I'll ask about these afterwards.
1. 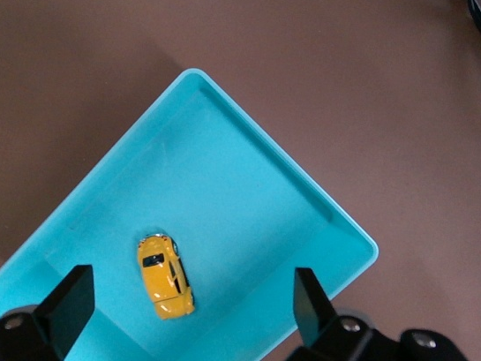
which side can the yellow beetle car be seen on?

Left

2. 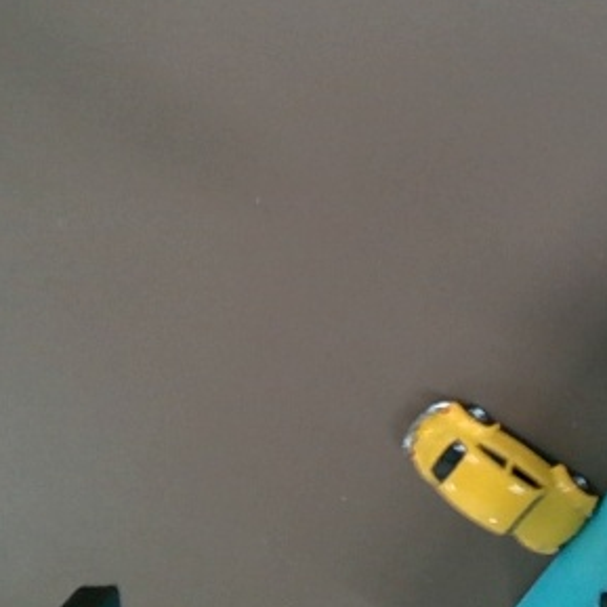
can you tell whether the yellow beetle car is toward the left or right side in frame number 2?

Right

